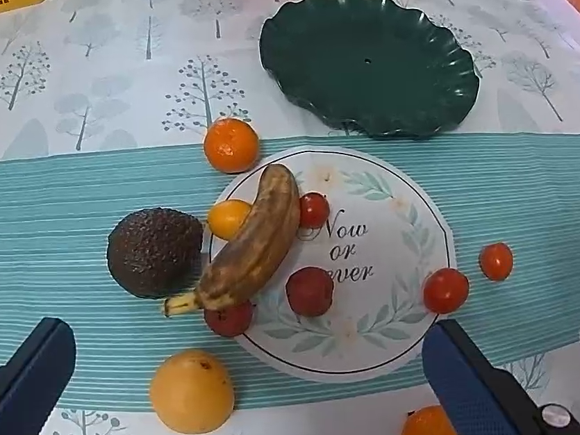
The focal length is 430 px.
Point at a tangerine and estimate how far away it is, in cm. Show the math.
Location: (232, 148)
Edge pixels: (203, 145), (259, 145)
Apparent size = 259 - 203 = 56 px
Physical size ~ 4.6 cm
Depth = focal length * physical size / apparent size = 430 * 4.6 / 56 = 35.3 cm
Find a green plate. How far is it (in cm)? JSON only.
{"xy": [371, 66], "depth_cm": 43.5}
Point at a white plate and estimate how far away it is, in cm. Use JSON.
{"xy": [383, 238], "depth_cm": 33.1}
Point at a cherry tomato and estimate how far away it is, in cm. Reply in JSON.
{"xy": [444, 289], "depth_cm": 28.0}
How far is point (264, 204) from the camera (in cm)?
29.4
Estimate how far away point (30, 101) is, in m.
0.428
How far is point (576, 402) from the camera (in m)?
0.242
